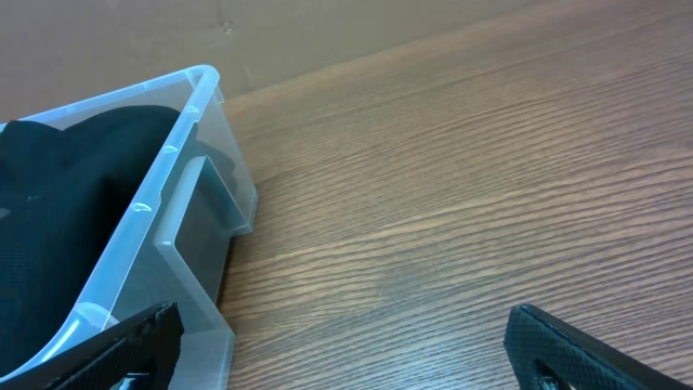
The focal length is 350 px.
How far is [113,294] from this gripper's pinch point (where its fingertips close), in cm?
11.0

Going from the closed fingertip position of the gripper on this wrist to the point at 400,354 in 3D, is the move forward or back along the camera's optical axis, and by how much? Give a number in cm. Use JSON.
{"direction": "forward", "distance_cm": 12.7}

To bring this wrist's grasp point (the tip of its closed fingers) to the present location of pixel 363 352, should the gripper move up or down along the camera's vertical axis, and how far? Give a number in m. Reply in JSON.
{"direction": "down", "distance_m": 0.069}

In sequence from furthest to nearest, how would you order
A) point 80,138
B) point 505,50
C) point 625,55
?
point 505,50, point 625,55, point 80,138

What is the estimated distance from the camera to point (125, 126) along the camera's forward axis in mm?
274

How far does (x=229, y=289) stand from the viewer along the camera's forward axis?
0.296 meters

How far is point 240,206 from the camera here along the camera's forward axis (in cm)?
32.9

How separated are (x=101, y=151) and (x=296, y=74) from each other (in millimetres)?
381

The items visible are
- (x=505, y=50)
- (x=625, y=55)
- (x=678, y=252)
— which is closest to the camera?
(x=678, y=252)

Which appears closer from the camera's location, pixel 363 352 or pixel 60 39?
pixel 363 352

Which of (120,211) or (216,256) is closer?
(120,211)

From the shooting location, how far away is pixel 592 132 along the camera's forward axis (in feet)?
1.032

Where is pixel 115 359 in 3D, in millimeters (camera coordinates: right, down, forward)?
(-45, 33, 68)

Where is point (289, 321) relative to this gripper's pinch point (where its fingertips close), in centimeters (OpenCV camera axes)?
(-4.0, 6.0, 16.5)

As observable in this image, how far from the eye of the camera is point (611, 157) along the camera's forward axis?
28.9 centimetres

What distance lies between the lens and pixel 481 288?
239mm

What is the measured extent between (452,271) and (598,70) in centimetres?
30.1

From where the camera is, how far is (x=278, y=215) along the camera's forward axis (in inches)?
13.63

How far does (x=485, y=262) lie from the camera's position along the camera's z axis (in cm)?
25.1

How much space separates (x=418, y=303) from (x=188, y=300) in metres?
0.155

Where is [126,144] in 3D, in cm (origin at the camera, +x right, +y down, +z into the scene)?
(-15.7, -3.5, 25.2)

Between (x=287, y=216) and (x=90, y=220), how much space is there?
0.551 ft

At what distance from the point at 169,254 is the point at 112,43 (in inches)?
18.59

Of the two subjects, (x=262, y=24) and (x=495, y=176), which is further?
(x=262, y=24)

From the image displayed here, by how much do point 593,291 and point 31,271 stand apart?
0.321 meters

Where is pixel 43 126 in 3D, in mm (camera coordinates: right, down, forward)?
(-253, -57, 294)

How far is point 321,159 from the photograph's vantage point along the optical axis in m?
0.394
